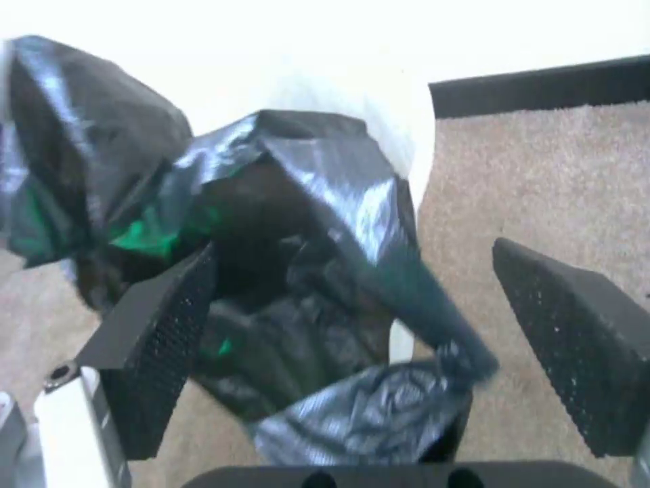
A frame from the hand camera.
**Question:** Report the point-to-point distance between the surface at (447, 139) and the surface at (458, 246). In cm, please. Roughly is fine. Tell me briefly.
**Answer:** Somewhere around 18cm.

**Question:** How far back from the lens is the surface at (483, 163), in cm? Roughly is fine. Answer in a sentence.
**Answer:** It's about 54cm away.

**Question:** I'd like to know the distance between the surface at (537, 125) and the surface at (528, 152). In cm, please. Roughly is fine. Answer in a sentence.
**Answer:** The distance is about 5cm.

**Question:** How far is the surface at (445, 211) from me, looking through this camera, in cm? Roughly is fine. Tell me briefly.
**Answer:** Maybe 51cm.

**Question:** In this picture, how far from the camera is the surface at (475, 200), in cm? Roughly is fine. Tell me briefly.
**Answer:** About 51cm.

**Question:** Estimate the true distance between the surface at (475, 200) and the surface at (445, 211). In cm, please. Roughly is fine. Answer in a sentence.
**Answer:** They're about 5cm apart.

